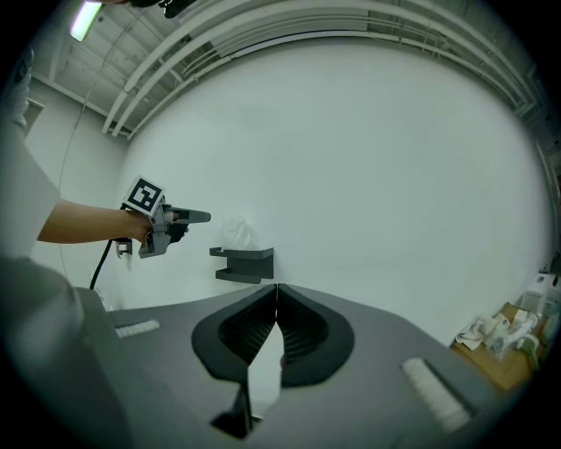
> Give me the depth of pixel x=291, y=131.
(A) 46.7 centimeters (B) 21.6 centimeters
A
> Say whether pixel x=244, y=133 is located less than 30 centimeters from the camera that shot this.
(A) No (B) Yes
A
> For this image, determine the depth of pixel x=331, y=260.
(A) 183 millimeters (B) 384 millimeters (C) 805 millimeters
B
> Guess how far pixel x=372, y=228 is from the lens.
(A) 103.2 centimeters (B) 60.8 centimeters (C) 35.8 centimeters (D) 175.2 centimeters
C
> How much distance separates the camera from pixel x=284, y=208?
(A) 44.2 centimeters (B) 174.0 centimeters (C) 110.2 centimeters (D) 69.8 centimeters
A
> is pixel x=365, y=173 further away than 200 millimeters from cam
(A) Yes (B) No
A
